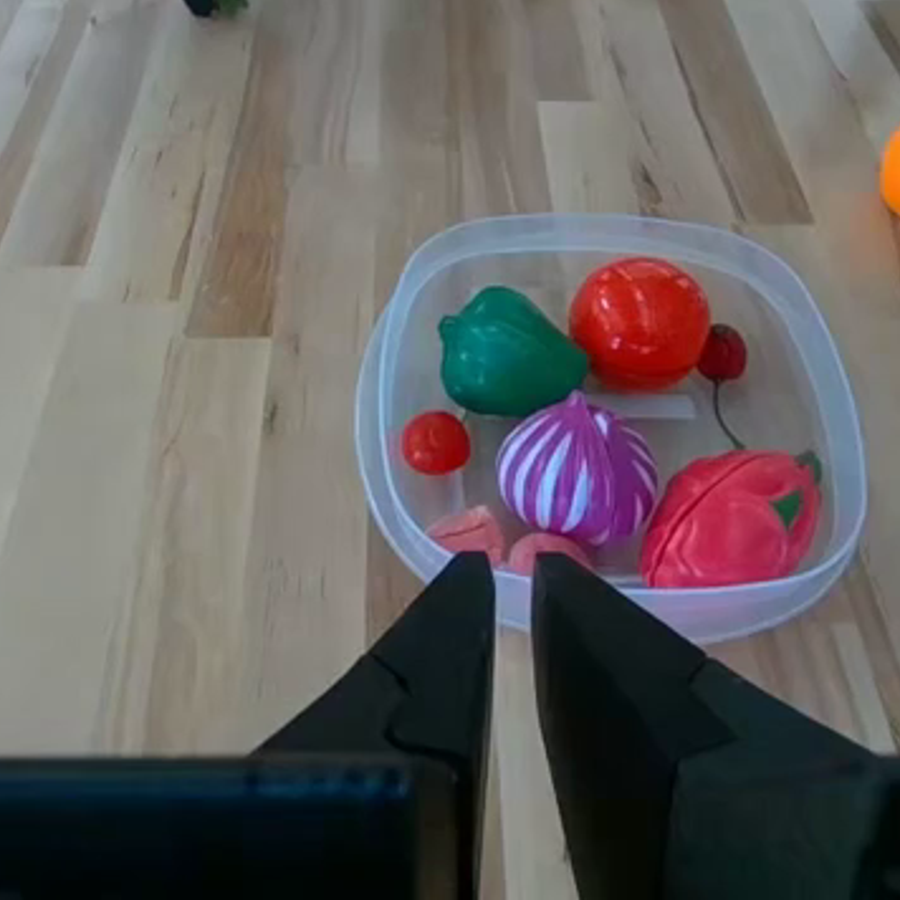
With the gripper opened to 2 centimetres, will the red fruit at <729, 511> fit between the fingers? Format: JSON
Answer:
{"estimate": false}
How wide is the magenta onion at <577, 466> where the fingers would close on it in cm? Format: JSON
Answer:
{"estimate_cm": 5.6}
I'd like to know the width of the red tomato at <640, 322>. Give it in cm. Format: JSON
Answer:
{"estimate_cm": 5.5}
Which is nearer to us in this shot, the red fruit at <729, 511> or the red tomato at <640, 322>? Format: JSON
Answer:
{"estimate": "red fruit"}
Kindly provide the distance between the tub at <372, 420> and the red fruit at <729, 511>. Give it in cm. Format: JSON
Answer:
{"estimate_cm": 14.6}
